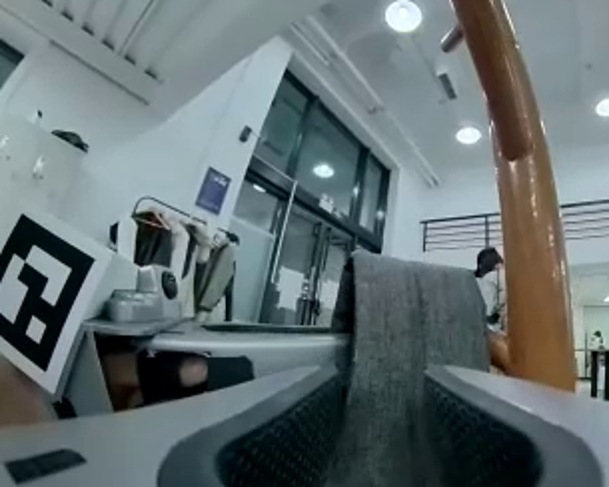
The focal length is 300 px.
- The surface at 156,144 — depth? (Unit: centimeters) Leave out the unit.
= 277
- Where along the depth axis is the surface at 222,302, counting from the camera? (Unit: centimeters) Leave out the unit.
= 292
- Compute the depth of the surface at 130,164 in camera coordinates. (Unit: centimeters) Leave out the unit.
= 262
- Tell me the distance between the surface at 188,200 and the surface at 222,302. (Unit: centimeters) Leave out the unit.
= 104
